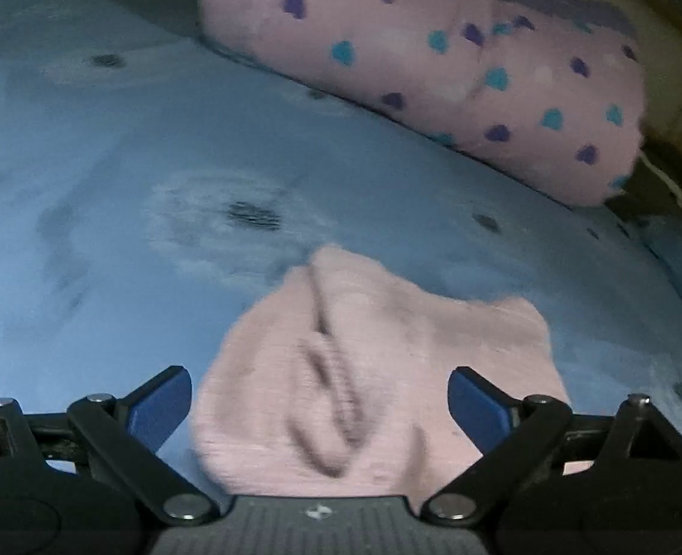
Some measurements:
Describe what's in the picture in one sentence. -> An open gripper with blue pads is over a crumpled pale pink cloth on a blue sheet, with a pink heart-patterned pillow or cushion behind it.
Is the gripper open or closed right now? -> The gripper is open.
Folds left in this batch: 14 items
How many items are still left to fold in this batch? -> There are 14 items left to fold.
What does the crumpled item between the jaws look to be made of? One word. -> Fabric
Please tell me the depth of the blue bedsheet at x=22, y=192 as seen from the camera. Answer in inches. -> Approximately 11.6 inches.
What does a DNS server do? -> Translates domain names into IP addresses
